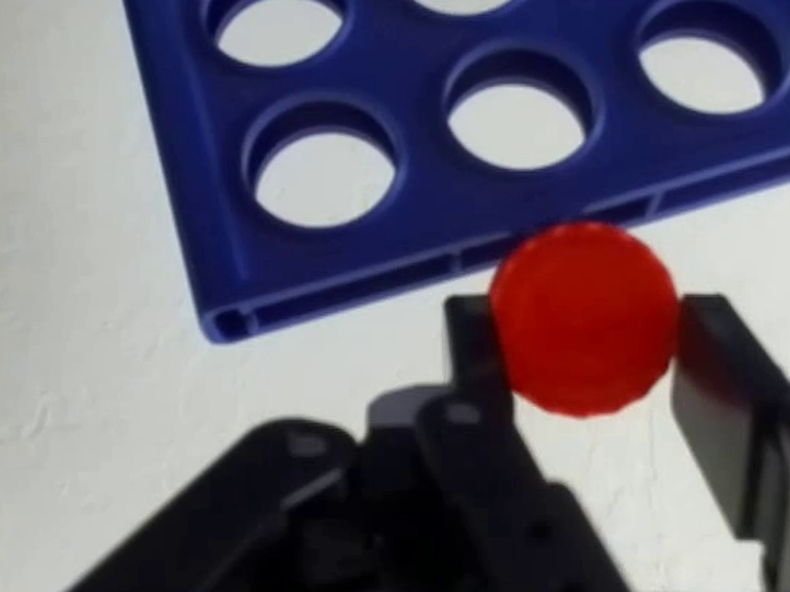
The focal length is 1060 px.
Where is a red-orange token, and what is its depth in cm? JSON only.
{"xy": [585, 295], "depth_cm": 15.8}
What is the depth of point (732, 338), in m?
0.148
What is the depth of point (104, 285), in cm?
33.3
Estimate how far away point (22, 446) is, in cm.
30.2
